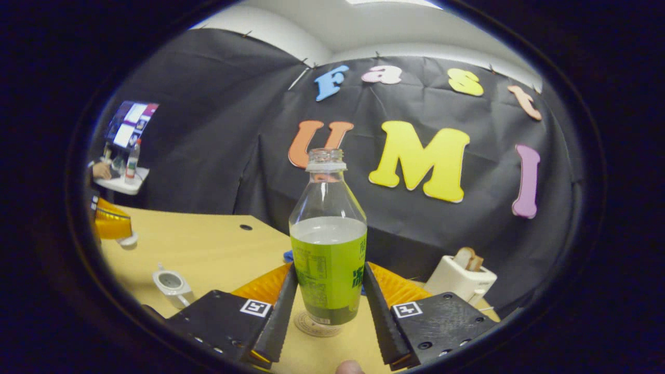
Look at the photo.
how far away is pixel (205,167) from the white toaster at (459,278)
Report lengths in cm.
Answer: Close to 125.4 centimeters.
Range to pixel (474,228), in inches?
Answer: It's about 15.0 inches away.
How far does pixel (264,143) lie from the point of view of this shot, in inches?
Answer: Maybe 38.3 inches.
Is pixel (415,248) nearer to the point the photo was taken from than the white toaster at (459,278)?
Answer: no
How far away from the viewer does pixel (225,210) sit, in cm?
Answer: Around 89.9 centimeters.
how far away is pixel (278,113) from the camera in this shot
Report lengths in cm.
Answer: Looks like 105.0 centimeters.
